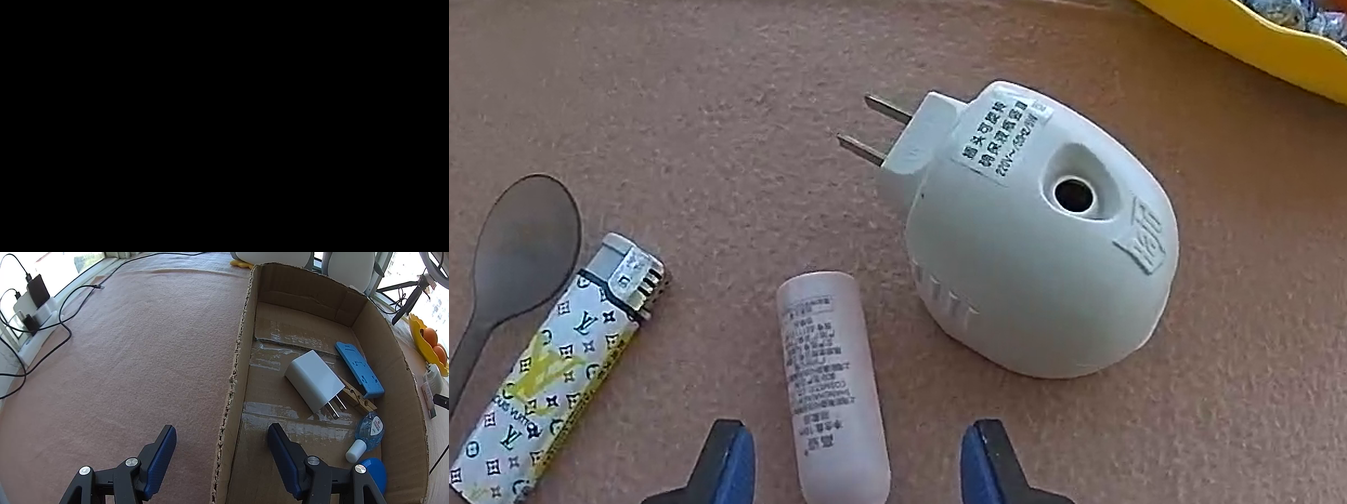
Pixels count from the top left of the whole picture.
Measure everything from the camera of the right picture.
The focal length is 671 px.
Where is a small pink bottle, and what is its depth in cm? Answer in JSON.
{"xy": [837, 407], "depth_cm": 14.0}
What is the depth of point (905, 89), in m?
0.202
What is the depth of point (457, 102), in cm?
20.8
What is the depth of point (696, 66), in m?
0.209
